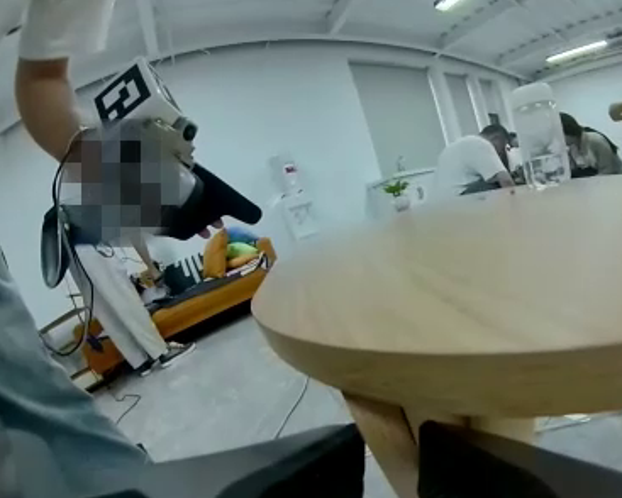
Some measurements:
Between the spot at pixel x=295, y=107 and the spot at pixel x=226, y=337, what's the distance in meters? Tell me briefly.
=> That's roughly 2.50m.
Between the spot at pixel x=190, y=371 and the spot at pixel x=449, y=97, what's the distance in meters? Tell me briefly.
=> That's roughly 4.75m.
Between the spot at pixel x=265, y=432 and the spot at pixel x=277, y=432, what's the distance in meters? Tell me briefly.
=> That's roughly 0.05m.
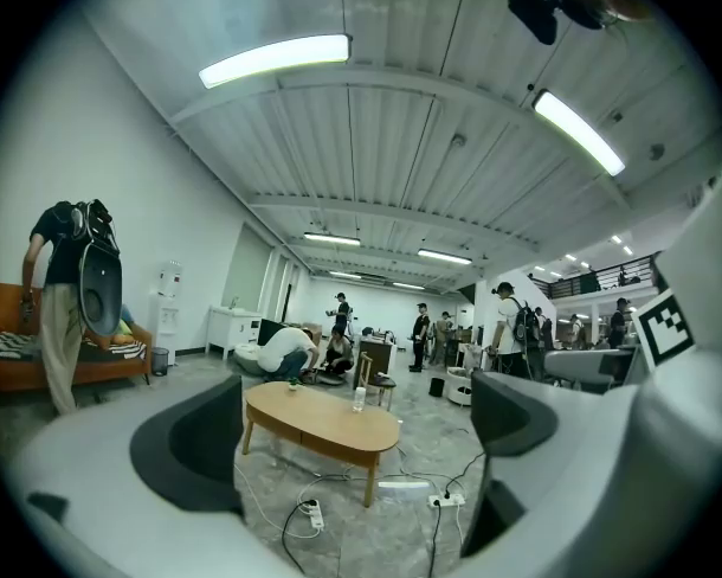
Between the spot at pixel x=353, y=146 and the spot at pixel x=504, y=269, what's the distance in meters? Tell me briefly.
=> That's roughly 4.13m.
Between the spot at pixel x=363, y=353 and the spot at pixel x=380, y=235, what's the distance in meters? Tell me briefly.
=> That's roughly 2.68m.
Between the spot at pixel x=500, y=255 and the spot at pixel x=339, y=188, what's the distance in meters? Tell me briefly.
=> That's roughly 3.63m.
